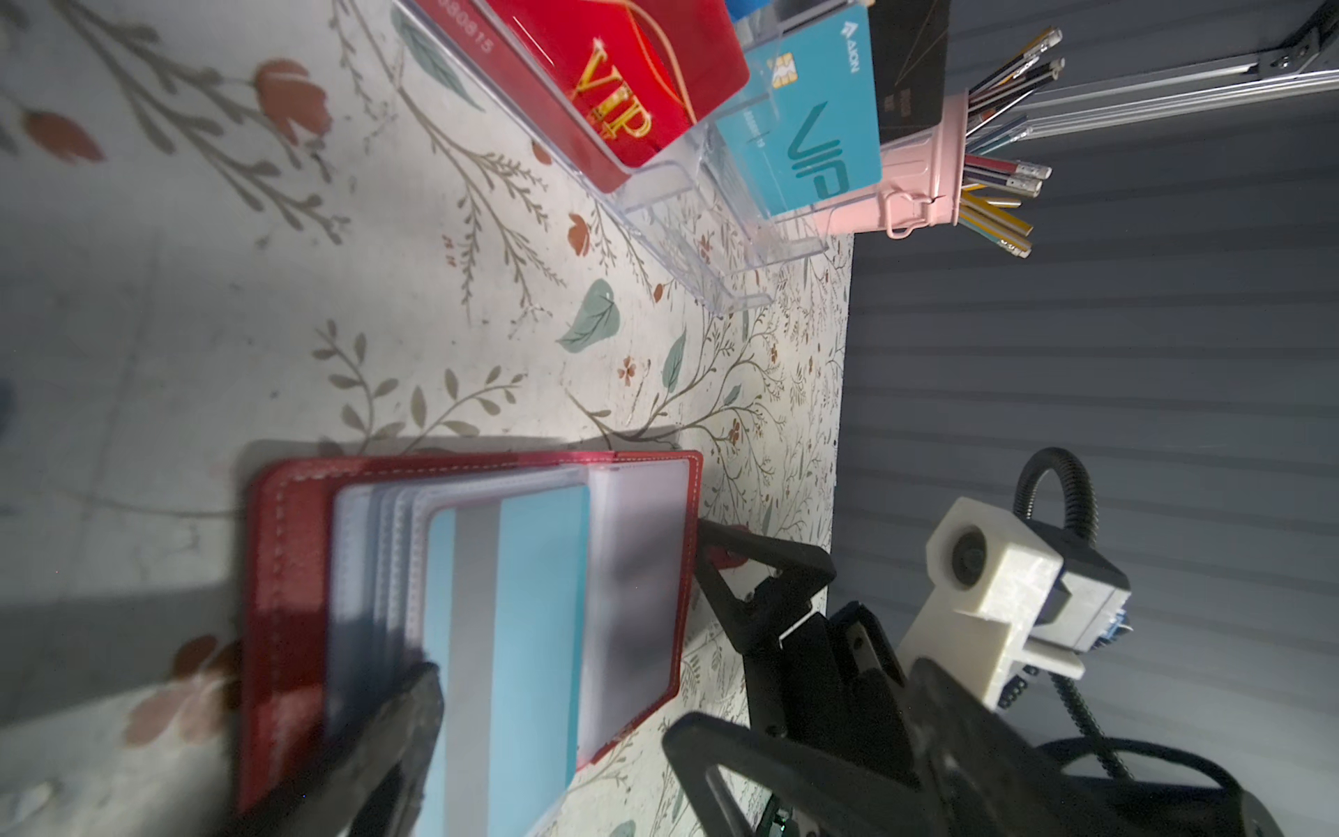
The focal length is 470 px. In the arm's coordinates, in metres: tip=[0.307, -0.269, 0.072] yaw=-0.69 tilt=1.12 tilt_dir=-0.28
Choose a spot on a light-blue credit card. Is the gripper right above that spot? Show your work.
Light-blue credit card: pixel (535, 616)
Spot straight below the gripper: (503, 635)
Error right in the image ≈ 0.011 m
Error up in the image ≈ 0.000 m
Image right, in the arm's axes = (cos(yaw), sin(yaw)) = (cos(-0.69), sin(-0.69)) = (0.771, -0.637)
Image up, in the arm's axes = (-sin(yaw), cos(yaw)) = (0.637, 0.771)
Move = error right · image right + error up · image up = 0.011 · (0.771, -0.637) + 0.000 · (0.637, 0.771) = (0.008, -0.007) m
New position = tip + move = (0.307, -0.269) + (0.008, -0.007) = (0.315, -0.276) m
Length of the move = √(0.008² + (-0.007)²) = 0.011 m
Lined up (within 0.02 m)? 0.011 < 0.02, so yes
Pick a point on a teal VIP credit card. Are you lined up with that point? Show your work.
Teal VIP credit card: pixel (804, 138)
Spot straight below the gripper: (503, 635)
Error right in the image ≈ 0.117 m
Error up in the image ≈ 0.144 m
Image right, in the arm's axes = (cos(yaw), sin(yaw)) = (cos(-0.69), sin(-0.69)) = (0.771, -0.637)
Image up, in the arm's axes = (-sin(yaw), cos(yaw)) = (0.637, 0.771)
Move = error right · image right + error up · image up = 0.117 · (0.771, -0.637) + 0.144 · (0.637, 0.771) = (0.182, 0.036) m
New position = tip + move = (0.307, -0.269) + (0.182, 0.036) = (0.489, -0.233) m
Length of the move = √(0.182² + 0.036²) = 0.186 m
Lined up (within 0.02 m)? 0.186 ≥ 0.02, so no
